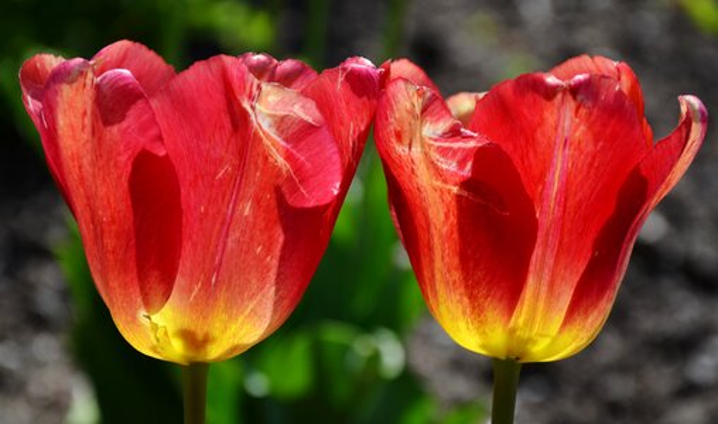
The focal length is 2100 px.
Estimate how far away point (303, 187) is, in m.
0.407
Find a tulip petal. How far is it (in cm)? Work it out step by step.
Location: (239, 204)
Endpoints: (228, 356), (239, 60)
Size in pixels = √((239 - 228)² + (356 - 60)²) = 296 px
Actual size ≈ 5.8 cm
Depth = focal length · actual size / size in pixels = 2100 · 5.8 / 296 = 41.1 cm
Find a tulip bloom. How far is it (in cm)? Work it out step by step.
Location: (201, 185)
Endpoints: (23, 98), (325, 245)
Size in pixels = √((325 - 23)² + (245 - 98)²) = 336 px
Actual size ≈ 6.6 cm
Depth = focal length · actual size / size in pixels = 2100 · 6.6 / 336 = 41.2 cm
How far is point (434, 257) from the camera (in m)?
0.422
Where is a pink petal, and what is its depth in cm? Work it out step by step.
Location: (563, 175)
Endpoints: (529, 359), (566, 82)
Size in pixels = √((566 - 529)² + (359 - 82)²) = 279 px
Actual size ≈ 5.5 cm
Depth = focal length · actual size / size in pixels = 2100 · 5.5 / 279 = 41.4 cm
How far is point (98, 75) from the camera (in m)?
0.409
